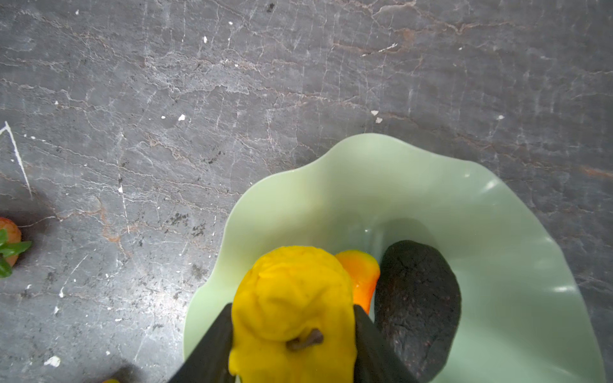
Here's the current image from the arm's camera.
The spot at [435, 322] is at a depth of 131 millimeters.
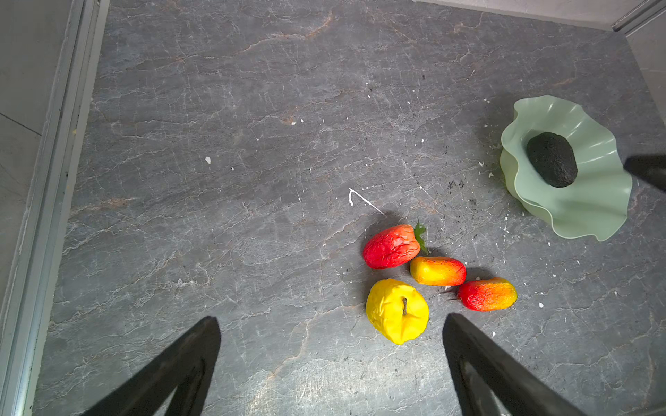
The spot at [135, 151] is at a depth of 304 millimeters.
